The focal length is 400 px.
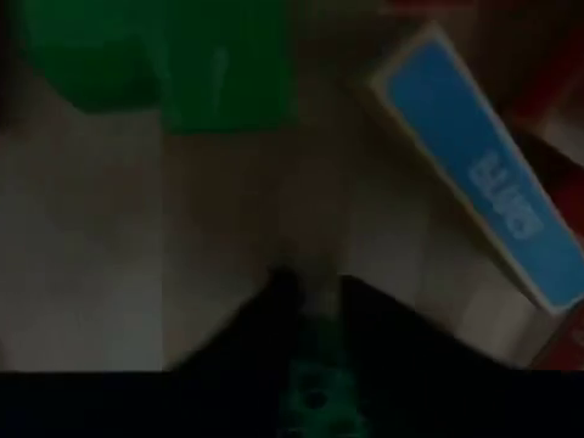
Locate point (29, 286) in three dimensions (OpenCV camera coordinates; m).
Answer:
(-0.068, 0.017, 0.099)

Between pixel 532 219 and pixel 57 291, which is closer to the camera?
pixel 532 219

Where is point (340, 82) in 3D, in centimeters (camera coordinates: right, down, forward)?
(1.0, -3.0, 8.6)

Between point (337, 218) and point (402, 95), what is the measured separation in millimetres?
43

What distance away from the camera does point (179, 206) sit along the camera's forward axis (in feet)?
0.311

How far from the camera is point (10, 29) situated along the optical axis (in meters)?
0.073

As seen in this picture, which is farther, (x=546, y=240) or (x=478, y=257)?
(x=478, y=257)

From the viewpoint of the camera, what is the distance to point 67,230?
93 mm

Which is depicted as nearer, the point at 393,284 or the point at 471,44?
the point at 471,44

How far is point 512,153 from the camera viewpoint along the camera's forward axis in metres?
0.070

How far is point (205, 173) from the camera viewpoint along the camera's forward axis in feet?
0.302

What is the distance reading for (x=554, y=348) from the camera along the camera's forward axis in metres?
0.133

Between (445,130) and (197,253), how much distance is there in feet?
0.215

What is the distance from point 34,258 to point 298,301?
0.070 m

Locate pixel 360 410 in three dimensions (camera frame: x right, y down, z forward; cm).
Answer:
(1.6, 4.4, 9.1)

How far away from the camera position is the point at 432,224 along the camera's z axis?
0.354ft

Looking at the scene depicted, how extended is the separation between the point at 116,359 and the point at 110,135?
68 millimetres

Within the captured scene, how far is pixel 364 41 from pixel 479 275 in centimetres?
7.7

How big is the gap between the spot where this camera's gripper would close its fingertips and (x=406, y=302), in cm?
3.0

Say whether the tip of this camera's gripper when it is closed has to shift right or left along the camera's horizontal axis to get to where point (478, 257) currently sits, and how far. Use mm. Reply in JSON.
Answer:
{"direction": "right", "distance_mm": 46}

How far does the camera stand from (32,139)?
0.269ft

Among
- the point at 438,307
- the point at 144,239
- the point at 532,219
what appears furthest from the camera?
the point at 438,307

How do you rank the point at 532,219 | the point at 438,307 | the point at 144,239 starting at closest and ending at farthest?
the point at 532,219 < the point at 144,239 < the point at 438,307

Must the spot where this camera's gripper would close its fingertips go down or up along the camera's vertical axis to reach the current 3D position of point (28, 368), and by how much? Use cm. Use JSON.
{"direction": "down", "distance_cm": 2.4}

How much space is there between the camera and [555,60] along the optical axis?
8.1 centimetres

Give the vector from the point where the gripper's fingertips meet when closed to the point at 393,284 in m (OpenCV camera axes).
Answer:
(0.022, 0.000, 0.007)
